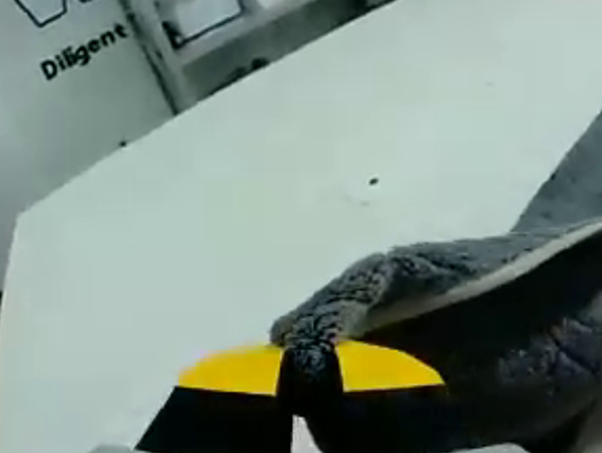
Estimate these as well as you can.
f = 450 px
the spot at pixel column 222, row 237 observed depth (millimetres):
485
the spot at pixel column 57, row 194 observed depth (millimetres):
822
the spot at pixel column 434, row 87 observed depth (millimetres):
582
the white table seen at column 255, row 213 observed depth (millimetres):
498
